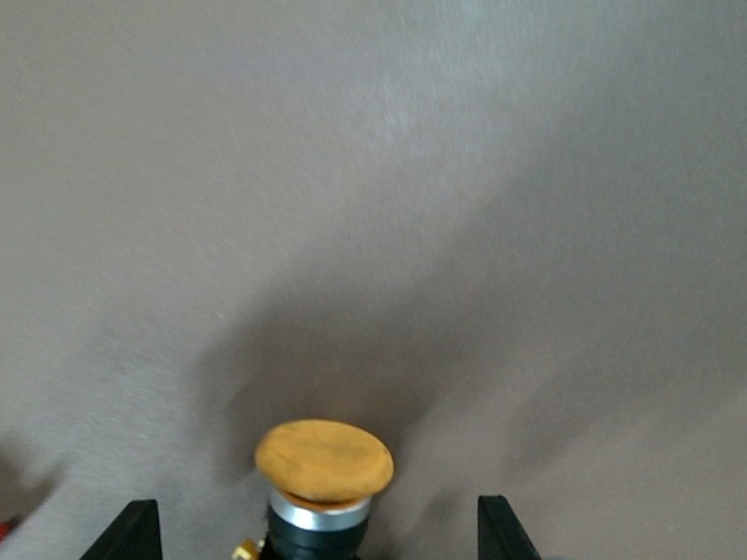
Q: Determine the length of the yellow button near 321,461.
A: 3.8 cm.
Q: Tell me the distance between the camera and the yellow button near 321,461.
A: 14.5 cm.
